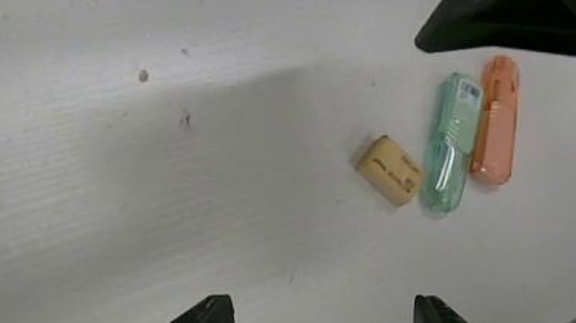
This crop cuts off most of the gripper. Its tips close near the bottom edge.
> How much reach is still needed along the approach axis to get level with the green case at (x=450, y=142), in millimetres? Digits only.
174
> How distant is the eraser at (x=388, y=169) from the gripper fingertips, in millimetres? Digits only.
176
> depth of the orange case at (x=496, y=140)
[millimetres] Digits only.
352
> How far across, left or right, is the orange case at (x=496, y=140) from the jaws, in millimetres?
96 right
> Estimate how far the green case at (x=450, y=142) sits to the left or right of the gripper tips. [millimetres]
66 right
